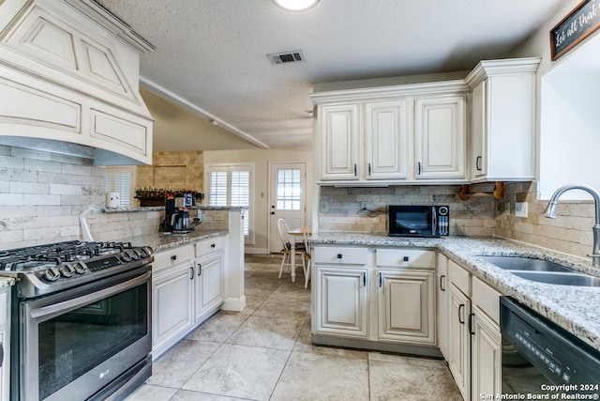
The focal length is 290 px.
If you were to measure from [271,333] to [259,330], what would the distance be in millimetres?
149

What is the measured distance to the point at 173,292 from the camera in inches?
91.1

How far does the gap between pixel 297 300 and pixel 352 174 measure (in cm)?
179

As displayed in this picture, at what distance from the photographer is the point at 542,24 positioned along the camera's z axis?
1946mm

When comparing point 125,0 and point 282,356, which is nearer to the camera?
point 125,0

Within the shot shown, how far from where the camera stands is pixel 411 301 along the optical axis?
2.25 meters

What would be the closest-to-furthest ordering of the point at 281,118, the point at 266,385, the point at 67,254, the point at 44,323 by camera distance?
1. the point at 44,323
2. the point at 67,254
3. the point at 266,385
4. the point at 281,118

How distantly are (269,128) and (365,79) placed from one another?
2.28 meters

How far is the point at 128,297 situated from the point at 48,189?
93 cm

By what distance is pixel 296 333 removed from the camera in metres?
2.67

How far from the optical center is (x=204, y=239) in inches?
108

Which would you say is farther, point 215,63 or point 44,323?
point 215,63

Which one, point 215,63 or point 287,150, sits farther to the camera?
point 287,150

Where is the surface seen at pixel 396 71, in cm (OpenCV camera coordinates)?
(88, -118, 268)

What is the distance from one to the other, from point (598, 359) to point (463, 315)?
1.00 metres

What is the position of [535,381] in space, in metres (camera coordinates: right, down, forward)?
(0.77, 0.59, 0.95)

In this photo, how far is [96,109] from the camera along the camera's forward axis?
178 centimetres

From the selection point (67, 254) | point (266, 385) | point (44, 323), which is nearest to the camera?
point (44, 323)

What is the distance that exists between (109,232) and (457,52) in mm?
3144

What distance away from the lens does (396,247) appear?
2.27 metres

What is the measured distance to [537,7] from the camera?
1770 mm

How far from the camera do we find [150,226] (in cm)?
288

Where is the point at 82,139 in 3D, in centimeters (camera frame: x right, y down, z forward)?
(-126, -35, 168)
